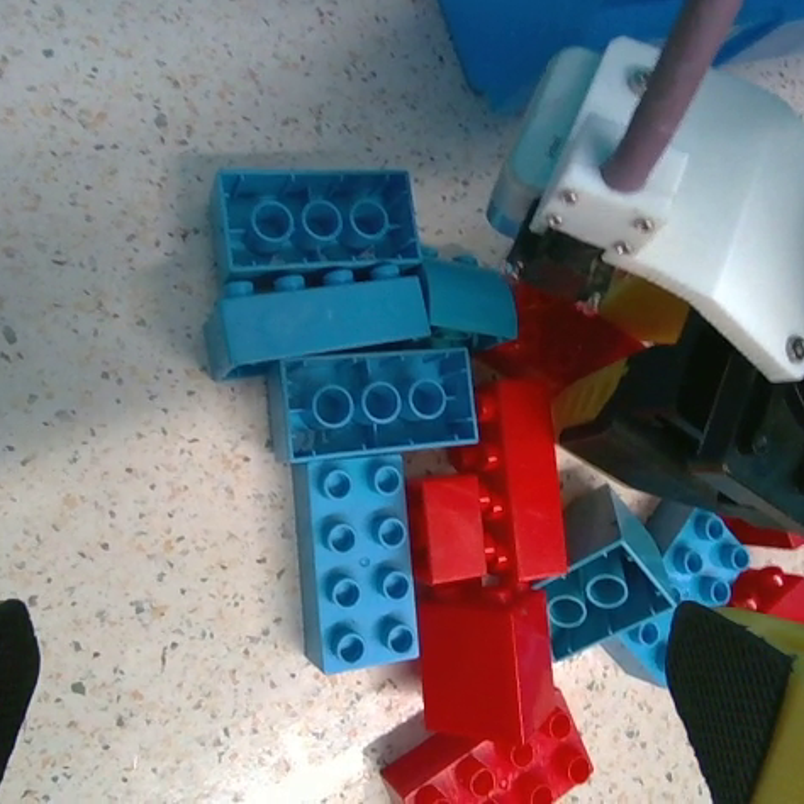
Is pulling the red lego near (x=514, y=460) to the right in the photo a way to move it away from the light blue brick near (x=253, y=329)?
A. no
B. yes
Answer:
B.
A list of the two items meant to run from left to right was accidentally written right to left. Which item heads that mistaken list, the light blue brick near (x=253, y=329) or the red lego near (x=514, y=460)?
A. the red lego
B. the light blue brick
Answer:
A.
